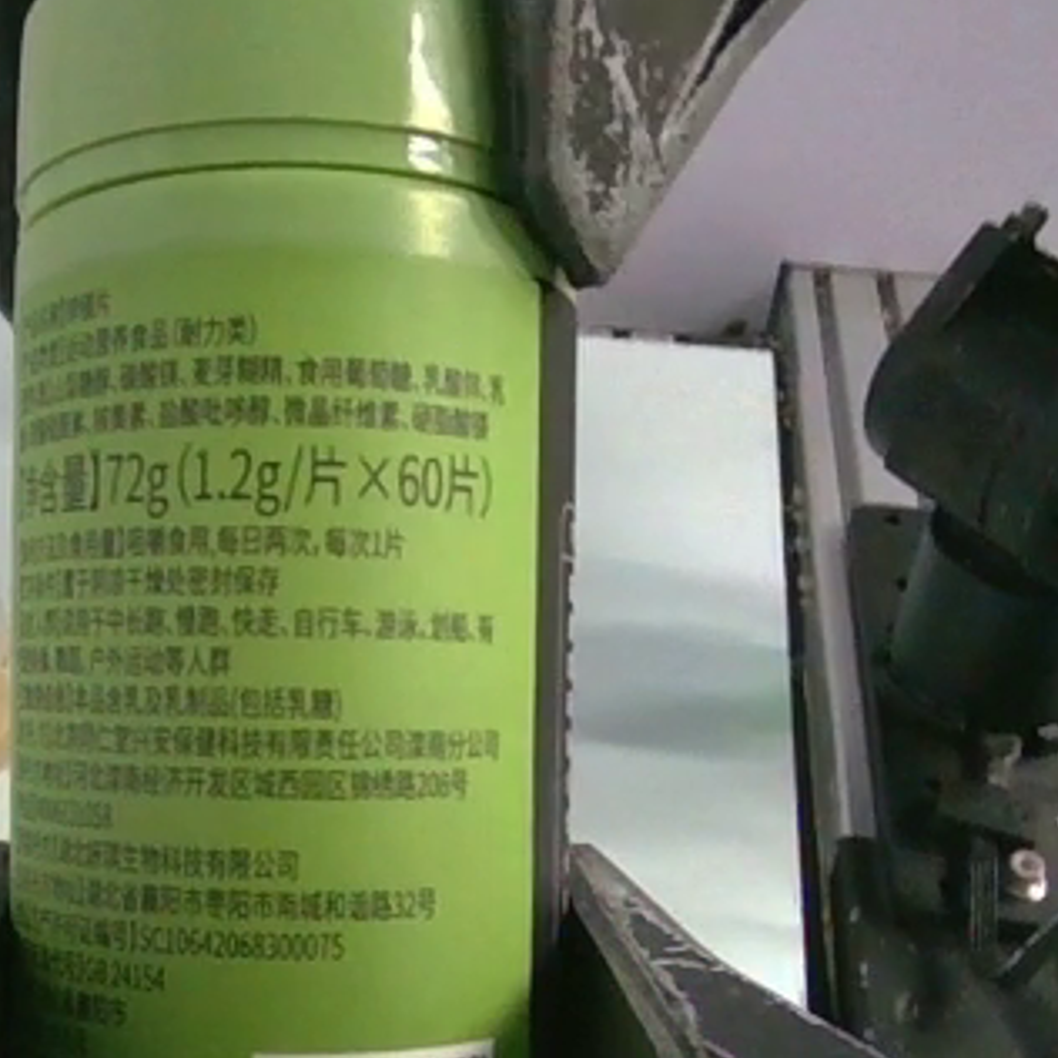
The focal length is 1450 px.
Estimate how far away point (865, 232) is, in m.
0.692
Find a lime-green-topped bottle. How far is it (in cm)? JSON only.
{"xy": [289, 303], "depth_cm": 10.5}
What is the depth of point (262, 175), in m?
0.105
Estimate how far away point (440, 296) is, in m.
0.108
